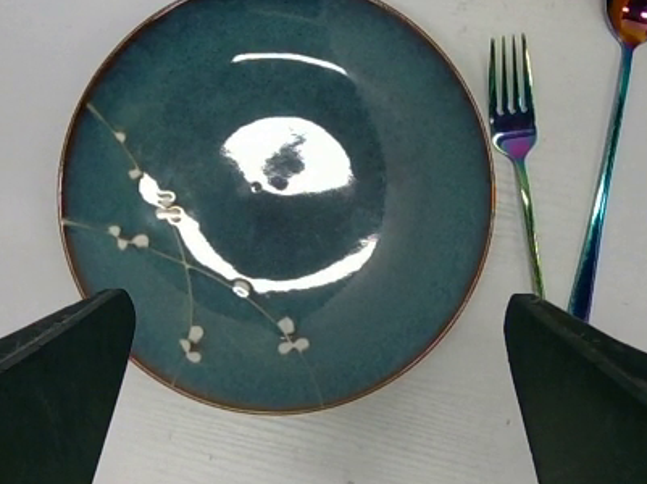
Sweeping the fork at (512,105) away from the iridescent spoon at (641,12) means moving it which way in the image, left or right?
Left.
To tow the fork at (512,105) farther from the iridescent spoon at (641,12), which way should the robot drag it, left or right?
Left.
